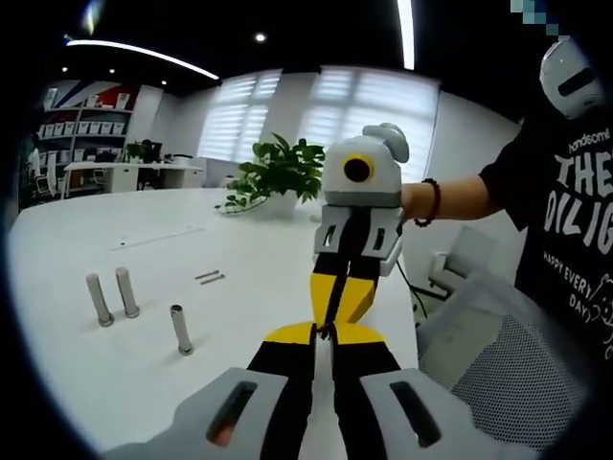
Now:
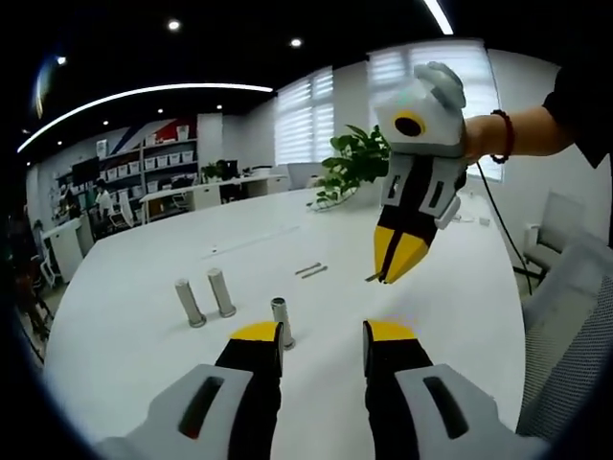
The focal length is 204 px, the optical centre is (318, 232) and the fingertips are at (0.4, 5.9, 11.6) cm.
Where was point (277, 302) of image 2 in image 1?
[175, 309]
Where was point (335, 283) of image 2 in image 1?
[232, 293]
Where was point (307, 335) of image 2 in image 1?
[205, 342]
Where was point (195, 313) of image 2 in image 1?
[104, 312]
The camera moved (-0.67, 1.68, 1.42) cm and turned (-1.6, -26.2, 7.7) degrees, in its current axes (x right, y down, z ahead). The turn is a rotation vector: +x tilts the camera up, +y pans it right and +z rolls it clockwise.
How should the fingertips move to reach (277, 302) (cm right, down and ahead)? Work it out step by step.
Same point in image 1: (175, 309)
Lens distortion: too large to triangulate
Depth ≈ 18.0 cm
Right of the camera ≈ -3.9 cm
Down from the camera ≈ 6.6 cm
From the fingertips = (right, down, depth) − fingertips = (-3.9, 6.6, 18.0) − (0.4, 5.9, 11.6) = (-4.3, 0.7, 6.4) cm
Would closing now pinch that exact spot? no
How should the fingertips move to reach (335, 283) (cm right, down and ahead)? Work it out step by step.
Same point in image 1: (232, 293)
Lens distortion: small
Without the rotation = (232, 293) rotated by (1.6, 26.2, -7.7) degrees = (338, 287)
Parallax in y = 287 − 283 = 4 px, too small to triangulate
Depth ≈ 31.4 cm
Right of the camera ≈ 2.7 cm
Down from the camera ≈ 8.0 cm
From the fingertips = (right, down, depth) − fingertips = (2.7, 8.0, 31.4) − (0.4, 5.9, 11.6) = (2.3, 2.1, 19.8) cm
Would closing now pinch that exact spot? no
